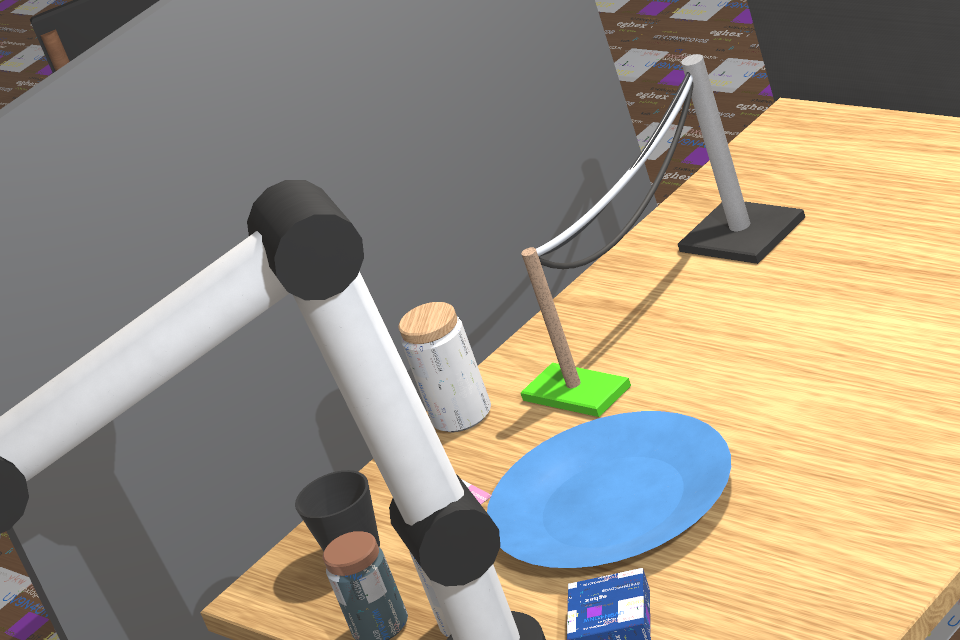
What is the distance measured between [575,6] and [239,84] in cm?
61.2

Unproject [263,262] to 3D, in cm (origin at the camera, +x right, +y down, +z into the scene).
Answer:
(-18.9, -5.0, 217.8)

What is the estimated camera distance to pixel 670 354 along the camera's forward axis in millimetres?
2857

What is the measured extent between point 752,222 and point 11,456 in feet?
3.67

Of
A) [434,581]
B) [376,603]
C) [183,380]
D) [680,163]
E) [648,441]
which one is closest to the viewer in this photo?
[434,581]

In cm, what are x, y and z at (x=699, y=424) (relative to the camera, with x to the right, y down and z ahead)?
(23.6, 11.2, 267.8)

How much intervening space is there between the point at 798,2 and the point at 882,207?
0.34m

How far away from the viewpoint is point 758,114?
496.8 cm

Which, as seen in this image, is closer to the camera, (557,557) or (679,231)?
(557,557)

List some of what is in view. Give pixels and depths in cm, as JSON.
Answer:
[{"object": "cup", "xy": [337, 506], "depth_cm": 272.2}, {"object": "jar", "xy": [364, 587], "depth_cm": 251.7}]

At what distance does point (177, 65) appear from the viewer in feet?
9.70

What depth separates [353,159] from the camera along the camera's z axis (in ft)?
10.45

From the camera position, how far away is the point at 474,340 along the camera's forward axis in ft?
11.15

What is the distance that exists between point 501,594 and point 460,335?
1.549ft

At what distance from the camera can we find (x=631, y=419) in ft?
8.95

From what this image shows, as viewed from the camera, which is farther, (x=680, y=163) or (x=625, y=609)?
(x=680, y=163)

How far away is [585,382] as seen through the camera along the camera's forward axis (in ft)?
9.29

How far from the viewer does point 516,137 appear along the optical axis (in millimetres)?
3400
